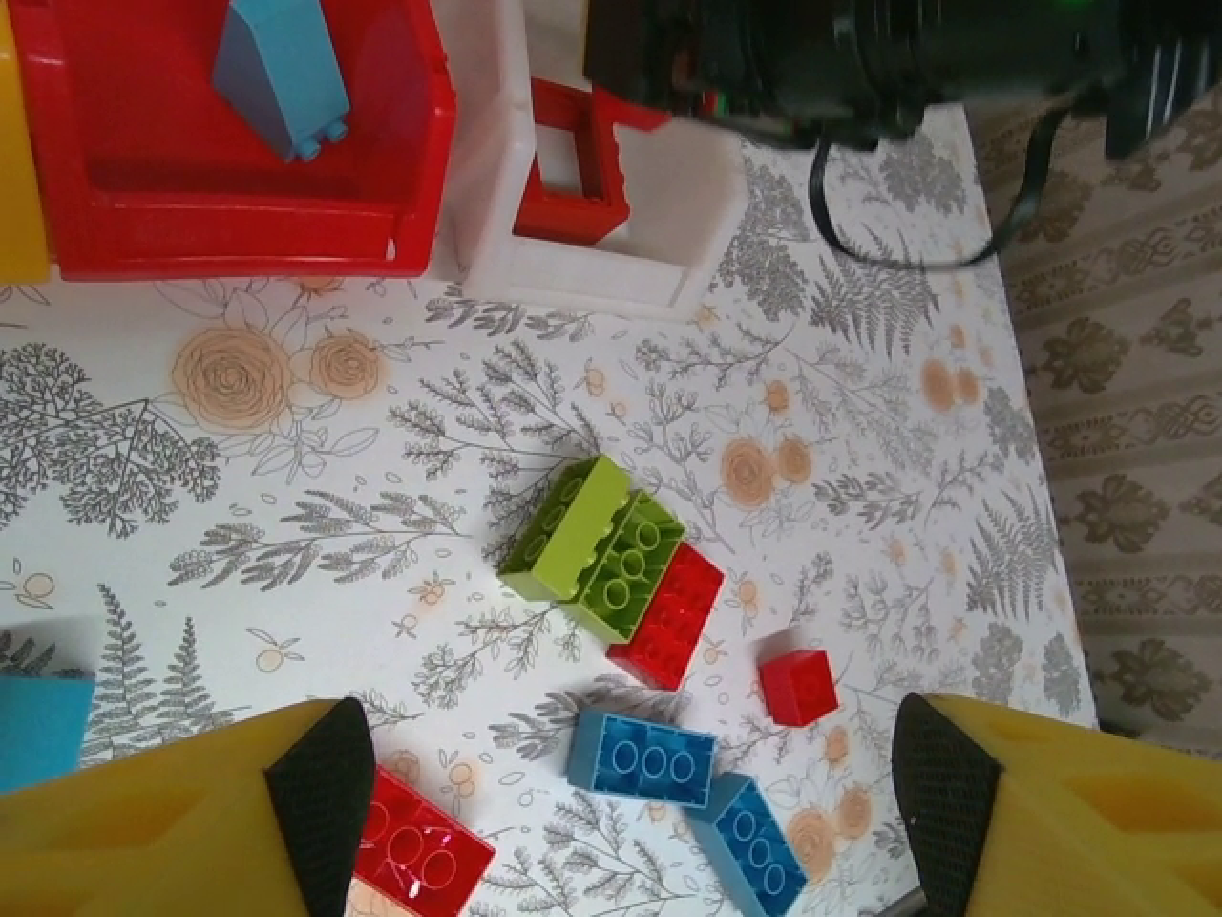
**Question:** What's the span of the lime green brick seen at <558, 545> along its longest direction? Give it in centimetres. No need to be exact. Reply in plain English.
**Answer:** Measured end to end, the lime green brick seen at <558, 545> is approximately 7 centimetres.

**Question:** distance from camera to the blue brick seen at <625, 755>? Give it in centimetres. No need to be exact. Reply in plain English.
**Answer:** Measured from the camera, the blue brick seen at <625, 755> is 32 centimetres away.

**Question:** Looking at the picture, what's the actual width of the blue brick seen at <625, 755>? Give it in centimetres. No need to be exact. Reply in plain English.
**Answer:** Measured across, the blue brick seen at <625, 755> comes to 3 centimetres.

